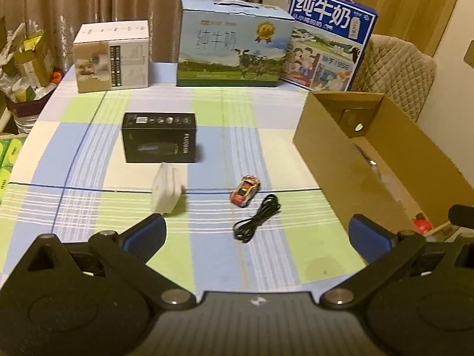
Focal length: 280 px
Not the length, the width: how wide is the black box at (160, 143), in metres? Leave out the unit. 0.089
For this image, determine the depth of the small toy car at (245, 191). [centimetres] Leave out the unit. 45.5
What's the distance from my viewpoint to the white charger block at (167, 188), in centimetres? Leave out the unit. 37.7
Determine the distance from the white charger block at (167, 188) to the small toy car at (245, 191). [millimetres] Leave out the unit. 133
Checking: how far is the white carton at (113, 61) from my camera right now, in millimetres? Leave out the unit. 555
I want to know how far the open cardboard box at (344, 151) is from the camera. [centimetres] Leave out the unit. 43.4
